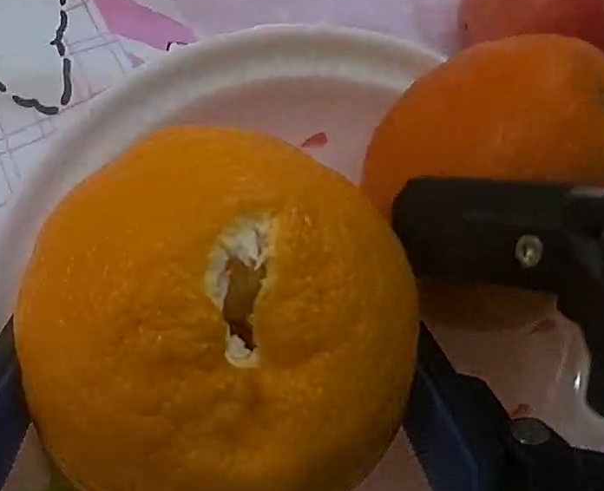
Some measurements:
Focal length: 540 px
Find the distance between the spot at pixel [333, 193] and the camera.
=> 93 millimetres
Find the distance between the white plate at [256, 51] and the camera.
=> 154 millimetres
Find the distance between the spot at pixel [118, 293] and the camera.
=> 71 millimetres
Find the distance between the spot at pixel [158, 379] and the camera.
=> 69 millimetres
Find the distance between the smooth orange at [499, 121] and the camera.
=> 102 millimetres
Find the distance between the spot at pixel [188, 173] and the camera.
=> 82 millimetres
